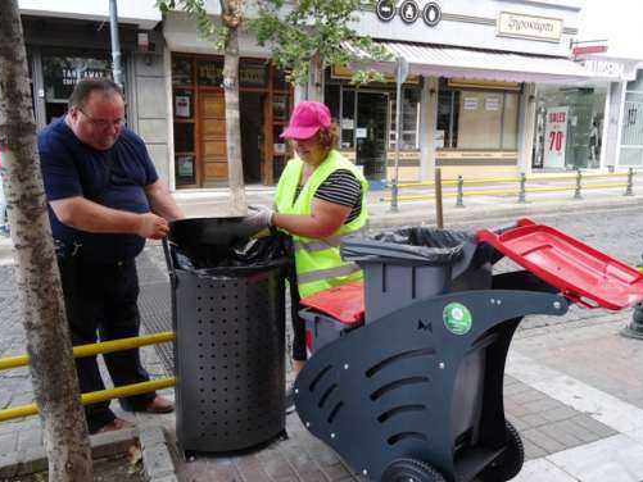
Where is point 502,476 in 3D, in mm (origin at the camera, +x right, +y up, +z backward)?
(859, -1119, -2921)

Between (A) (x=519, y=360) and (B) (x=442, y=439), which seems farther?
(A) (x=519, y=360)

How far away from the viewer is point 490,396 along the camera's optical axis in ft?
9.21

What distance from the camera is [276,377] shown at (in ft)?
10.5

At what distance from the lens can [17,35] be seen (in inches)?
85.7

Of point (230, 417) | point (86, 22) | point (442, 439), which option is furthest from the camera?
point (86, 22)

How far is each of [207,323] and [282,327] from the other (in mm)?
440

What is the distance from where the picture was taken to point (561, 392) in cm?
414

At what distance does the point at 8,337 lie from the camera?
210 inches

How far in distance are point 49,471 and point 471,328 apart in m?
1.95

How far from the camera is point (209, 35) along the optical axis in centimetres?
1081

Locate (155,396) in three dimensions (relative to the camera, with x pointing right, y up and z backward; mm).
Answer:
(-1032, -972, -3796)

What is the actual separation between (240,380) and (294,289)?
643 millimetres

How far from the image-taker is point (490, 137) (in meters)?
19.5

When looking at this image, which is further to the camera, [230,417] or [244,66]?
[244,66]

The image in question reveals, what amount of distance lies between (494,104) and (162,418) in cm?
1778

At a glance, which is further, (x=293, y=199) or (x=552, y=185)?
(x=552, y=185)

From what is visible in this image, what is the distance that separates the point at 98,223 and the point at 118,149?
1.74 feet

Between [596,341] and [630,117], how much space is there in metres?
19.9

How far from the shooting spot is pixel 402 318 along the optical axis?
2435mm

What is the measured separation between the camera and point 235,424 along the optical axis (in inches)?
123

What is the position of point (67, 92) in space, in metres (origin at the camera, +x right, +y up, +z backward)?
(-5.85, 3.41, -13.99)

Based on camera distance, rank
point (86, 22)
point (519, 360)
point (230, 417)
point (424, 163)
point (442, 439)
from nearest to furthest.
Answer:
point (442, 439)
point (230, 417)
point (519, 360)
point (86, 22)
point (424, 163)
